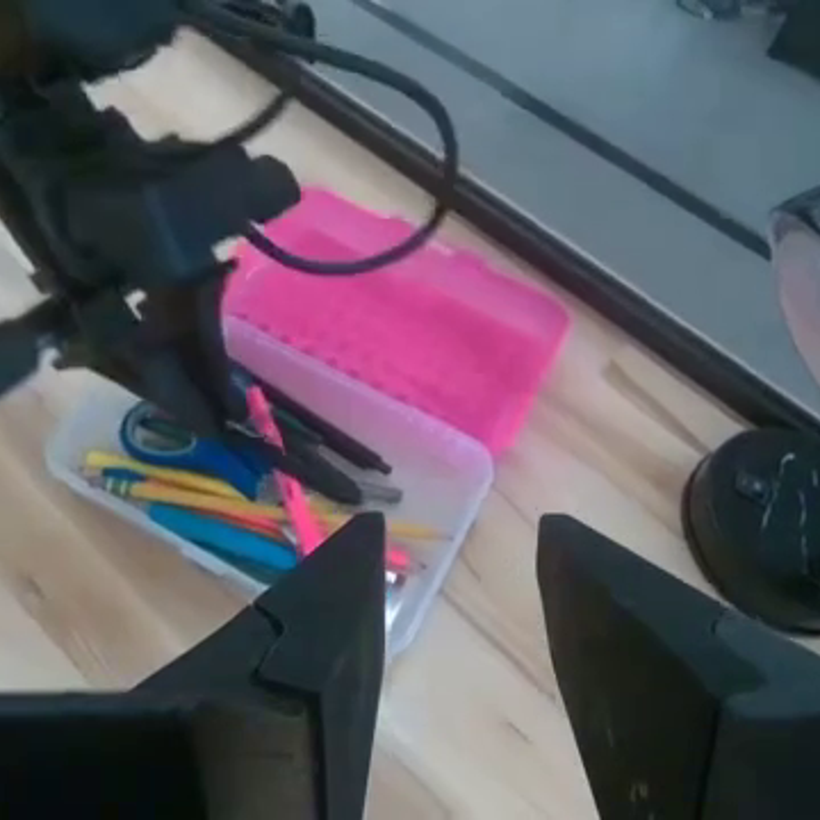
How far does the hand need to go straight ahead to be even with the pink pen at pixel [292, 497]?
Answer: Looks like 262 millimetres.
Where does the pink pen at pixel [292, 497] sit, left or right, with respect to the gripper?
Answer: For the pink pen at pixel [292, 497], it's left.
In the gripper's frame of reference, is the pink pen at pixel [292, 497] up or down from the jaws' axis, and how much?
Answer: Move the gripper 126 millimetres down.
